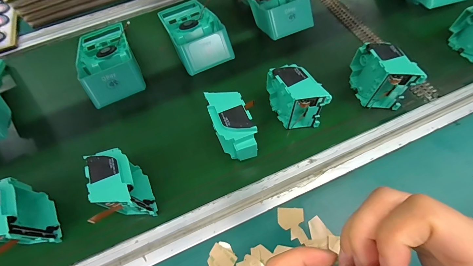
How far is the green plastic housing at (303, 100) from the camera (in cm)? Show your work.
Opposite edges: (269, 96), (332, 96)
True size ≈ 8.2 cm
Size in the image = 332 - 269 = 63 px
Focal length ≈ 240 px
Distance from the camera = focal length * true size / size in the image = 240 * 8.2 / 63 = 31.2 cm
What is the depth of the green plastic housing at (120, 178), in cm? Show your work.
Opposite edges: (86, 186), (151, 186)
True size ≈ 7.4 cm
Size in the image = 151 - 86 = 65 px
Distance from the camera = focal length * true size / size in the image = 240 * 7.4 / 65 = 27.3 cm
